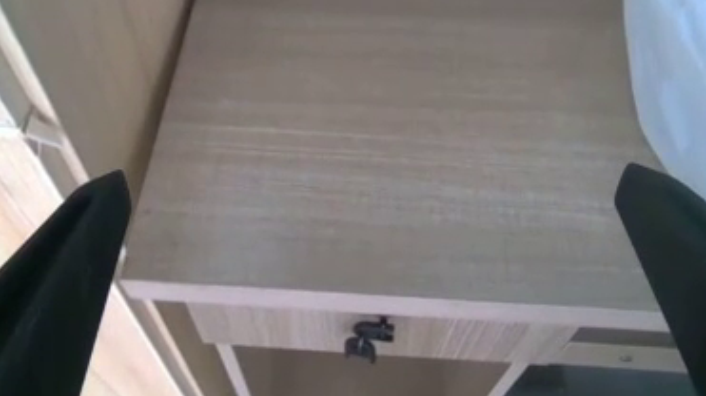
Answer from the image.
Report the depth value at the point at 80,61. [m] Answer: ~0.361 m
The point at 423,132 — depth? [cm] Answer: ~47.5 cm
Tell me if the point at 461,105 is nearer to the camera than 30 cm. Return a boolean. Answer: false
